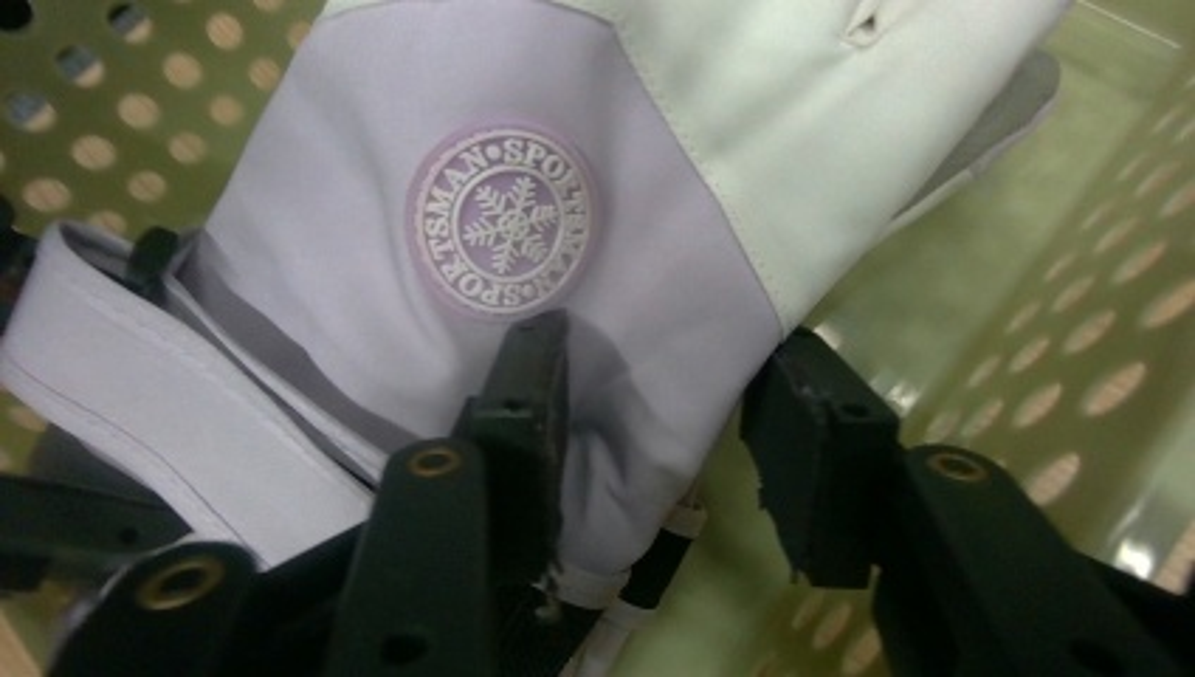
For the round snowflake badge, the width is 2.5cm.
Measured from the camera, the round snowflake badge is 8.5cm away.
